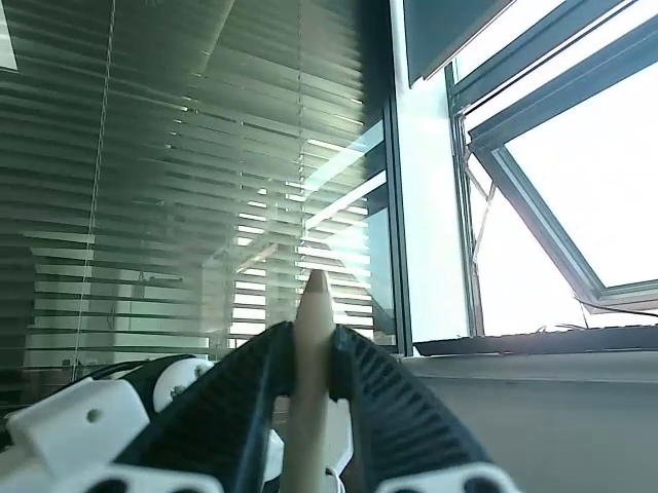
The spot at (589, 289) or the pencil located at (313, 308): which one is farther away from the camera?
spot at (589, 289)

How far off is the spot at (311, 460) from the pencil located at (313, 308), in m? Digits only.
0.039

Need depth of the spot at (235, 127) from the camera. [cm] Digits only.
79.5

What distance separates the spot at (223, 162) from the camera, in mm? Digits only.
772

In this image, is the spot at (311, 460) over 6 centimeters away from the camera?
yep

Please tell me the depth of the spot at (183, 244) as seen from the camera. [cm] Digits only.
71.5

